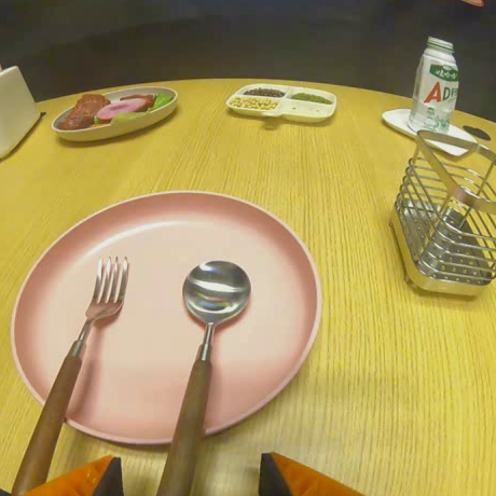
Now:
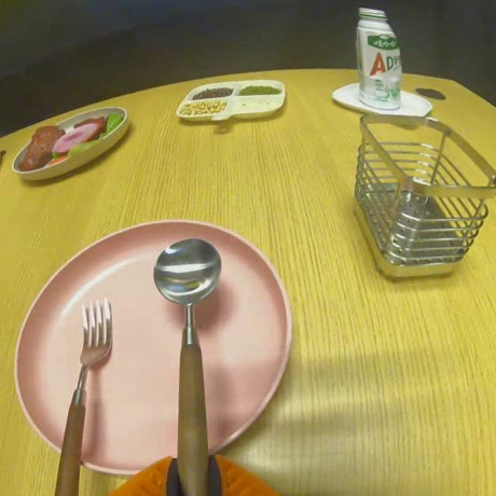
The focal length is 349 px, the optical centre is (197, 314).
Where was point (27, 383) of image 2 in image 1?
[23, 330]
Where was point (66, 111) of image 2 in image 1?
[116, 85]
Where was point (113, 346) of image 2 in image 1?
[123, 306]
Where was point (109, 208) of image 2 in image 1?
[145, 177]
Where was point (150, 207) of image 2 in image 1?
[185, 182]
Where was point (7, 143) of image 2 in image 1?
[49, 106]
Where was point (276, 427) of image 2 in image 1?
[285, 416]
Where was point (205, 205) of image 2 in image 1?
[242, 190]
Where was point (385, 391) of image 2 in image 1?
[398, 397]
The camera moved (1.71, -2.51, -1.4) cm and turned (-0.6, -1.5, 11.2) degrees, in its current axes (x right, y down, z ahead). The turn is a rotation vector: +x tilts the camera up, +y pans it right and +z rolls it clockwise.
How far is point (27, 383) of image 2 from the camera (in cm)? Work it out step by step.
In image 1: (23, 330)
Lens distortion: too large to triangulate
Estimated depth ≈ 22.8 cm
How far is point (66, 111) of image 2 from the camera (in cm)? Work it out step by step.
In image 1: (116, 85)
Lens distortion: too large to triangulate
Estimated depth ≈ 61.3 cm
